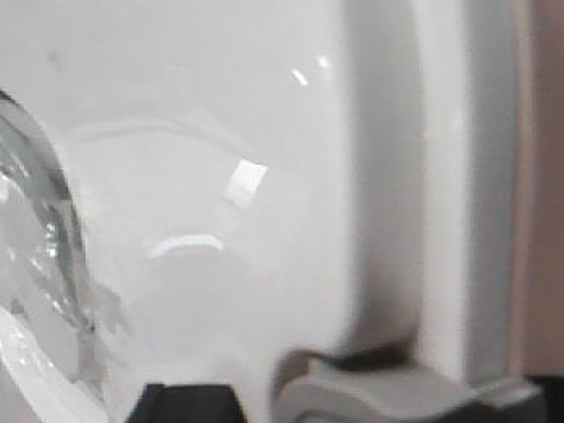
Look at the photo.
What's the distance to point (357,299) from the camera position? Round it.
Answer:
about 9 cm
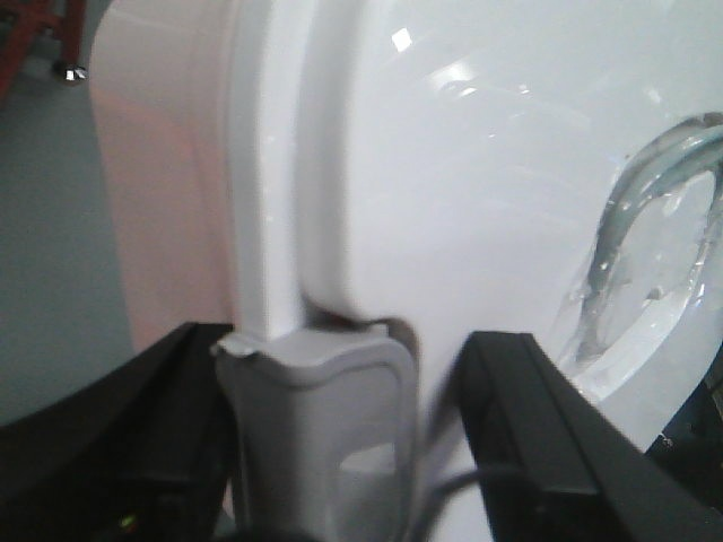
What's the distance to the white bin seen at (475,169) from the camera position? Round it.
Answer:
about 10 cm
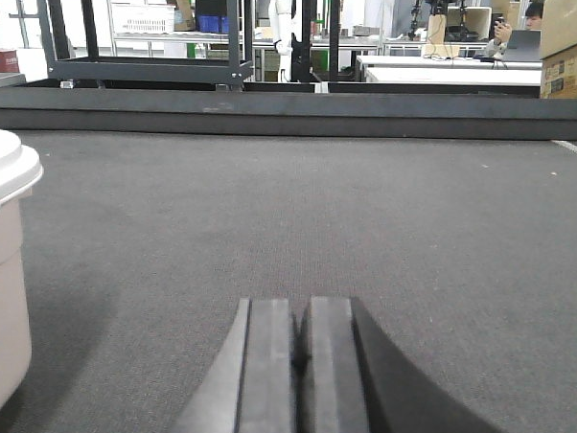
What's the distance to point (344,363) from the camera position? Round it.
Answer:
about 9 cm
